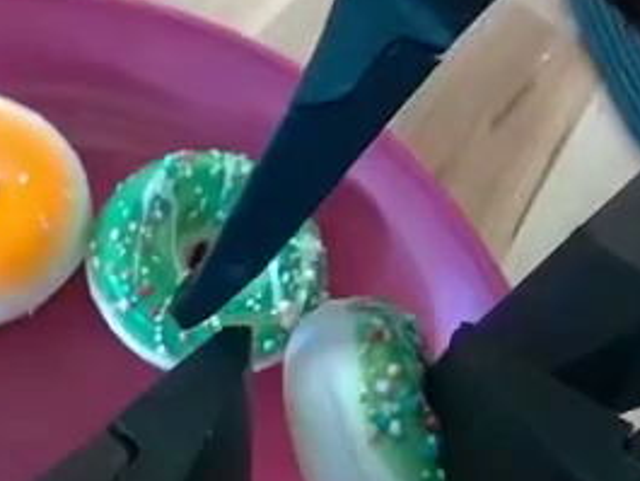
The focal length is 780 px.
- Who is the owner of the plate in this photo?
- The photo cannot tell.
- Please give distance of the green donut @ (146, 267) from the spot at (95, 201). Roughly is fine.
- 27 mm
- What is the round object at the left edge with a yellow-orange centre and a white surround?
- A toy fried egg, by its look
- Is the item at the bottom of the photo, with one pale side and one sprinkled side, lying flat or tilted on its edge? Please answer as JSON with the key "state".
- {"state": "tilted on its edge"}
